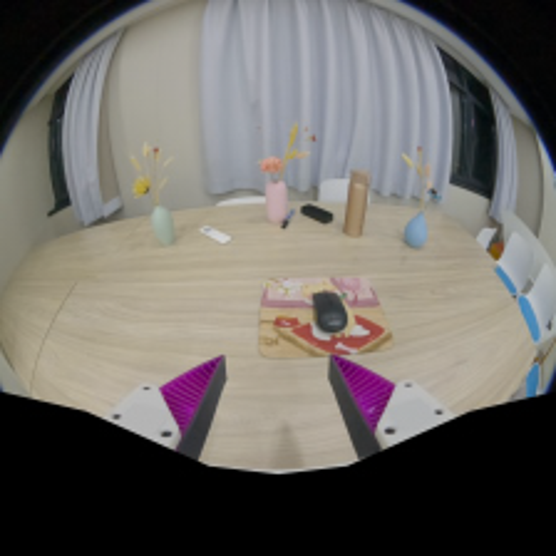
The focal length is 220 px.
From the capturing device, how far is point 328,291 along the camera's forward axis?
455mm

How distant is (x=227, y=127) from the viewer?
37.70 inches

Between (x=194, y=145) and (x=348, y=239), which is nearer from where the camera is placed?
(x=348, y=239)

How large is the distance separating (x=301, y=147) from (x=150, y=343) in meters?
1.115

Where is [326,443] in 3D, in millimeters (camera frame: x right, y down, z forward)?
(69, 237, 236)

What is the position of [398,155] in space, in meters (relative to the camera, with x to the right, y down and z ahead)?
(0.770, -0.784, 1.068)

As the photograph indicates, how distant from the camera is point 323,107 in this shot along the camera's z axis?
2.927 feet

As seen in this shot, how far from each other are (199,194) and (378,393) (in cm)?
140.0

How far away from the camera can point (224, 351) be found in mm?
362

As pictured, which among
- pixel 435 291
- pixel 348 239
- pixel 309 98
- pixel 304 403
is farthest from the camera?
pixel 309 98

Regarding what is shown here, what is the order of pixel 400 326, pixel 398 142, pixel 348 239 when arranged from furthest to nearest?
pixel 398 142
pixel 348 239
pixel 400 326

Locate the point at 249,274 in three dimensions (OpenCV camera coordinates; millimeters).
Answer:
(-70, -7, 528)

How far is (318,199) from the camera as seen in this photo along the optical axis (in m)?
1.215

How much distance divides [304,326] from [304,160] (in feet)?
3.231

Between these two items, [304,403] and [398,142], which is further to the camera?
[398,142]

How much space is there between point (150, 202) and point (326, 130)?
3.927ft

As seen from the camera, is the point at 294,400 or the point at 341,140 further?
the point at 341,140

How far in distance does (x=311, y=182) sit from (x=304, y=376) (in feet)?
3.759

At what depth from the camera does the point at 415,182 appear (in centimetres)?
119.1

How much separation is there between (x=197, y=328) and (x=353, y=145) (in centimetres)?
124.8

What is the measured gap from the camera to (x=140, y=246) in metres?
0.648

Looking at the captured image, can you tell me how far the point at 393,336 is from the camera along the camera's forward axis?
0.376 meters

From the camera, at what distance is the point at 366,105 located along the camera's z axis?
866 millimetres
